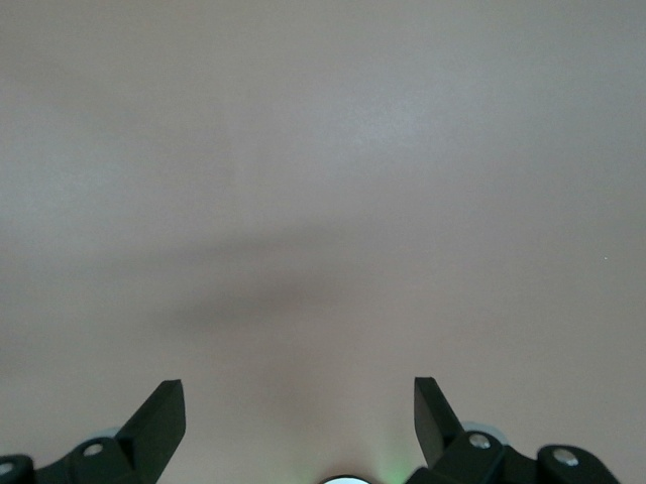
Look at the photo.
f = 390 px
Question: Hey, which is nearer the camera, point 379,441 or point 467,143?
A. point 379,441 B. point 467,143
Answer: B.

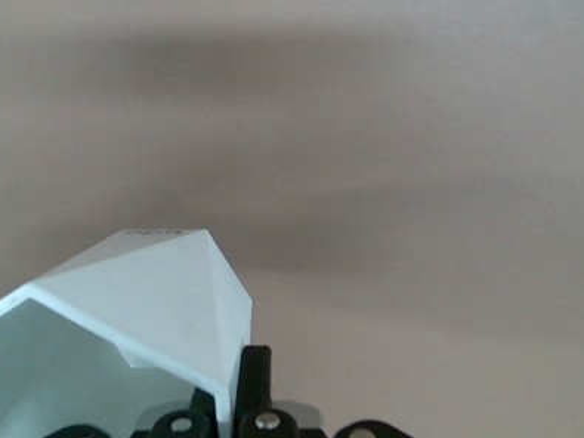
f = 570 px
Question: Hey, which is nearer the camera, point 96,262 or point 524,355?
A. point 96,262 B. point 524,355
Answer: A.

